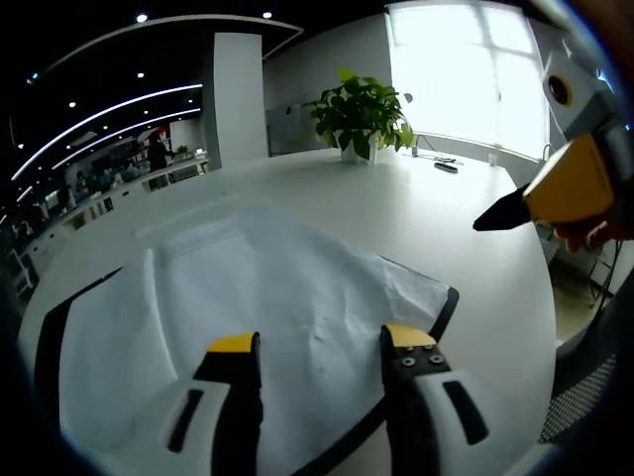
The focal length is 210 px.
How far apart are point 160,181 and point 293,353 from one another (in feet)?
13.78

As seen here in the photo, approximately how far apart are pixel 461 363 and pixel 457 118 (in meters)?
2.28

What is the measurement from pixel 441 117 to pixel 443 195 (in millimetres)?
1943

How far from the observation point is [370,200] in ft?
1.16

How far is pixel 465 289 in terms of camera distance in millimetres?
150

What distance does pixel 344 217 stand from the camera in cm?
29.5

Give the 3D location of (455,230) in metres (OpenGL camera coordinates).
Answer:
(0.188, 0.010, -0.246)

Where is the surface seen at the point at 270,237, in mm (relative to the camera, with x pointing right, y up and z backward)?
(-57, 0, -239)

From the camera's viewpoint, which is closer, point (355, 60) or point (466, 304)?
point (466, 304)

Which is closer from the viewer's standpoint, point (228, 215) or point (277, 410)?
point (277, 410)

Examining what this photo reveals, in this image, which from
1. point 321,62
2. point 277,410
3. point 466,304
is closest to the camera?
point 277,410

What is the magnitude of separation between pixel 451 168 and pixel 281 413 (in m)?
0.83

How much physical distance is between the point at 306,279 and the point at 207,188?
0.53 meters

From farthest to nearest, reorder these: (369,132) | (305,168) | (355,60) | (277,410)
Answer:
(355,60) > (305,168) > (369,132) > (277,410)

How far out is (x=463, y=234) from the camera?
235mm

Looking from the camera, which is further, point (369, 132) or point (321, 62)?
point (321, 62)

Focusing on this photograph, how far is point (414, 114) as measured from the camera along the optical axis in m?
1.79

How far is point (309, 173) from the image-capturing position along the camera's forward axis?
0.60m

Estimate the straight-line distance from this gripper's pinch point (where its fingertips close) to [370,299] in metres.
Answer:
0.04

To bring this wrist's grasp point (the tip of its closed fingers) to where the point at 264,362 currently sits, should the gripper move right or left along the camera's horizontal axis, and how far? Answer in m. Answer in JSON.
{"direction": "left", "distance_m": 0.035}

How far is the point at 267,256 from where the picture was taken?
0.662 feet

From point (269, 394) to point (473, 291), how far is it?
179 millimetres

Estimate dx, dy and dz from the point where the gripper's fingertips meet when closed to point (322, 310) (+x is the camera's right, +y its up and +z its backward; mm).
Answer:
(-2, 9, -20)

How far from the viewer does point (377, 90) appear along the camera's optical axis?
0.57 m

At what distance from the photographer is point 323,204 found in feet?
1.14

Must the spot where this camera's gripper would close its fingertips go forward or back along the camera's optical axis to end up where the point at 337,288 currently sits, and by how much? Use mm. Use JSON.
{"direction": "forward", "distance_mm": 38}

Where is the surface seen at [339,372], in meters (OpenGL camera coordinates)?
(0.011, -0.072, -0.094)
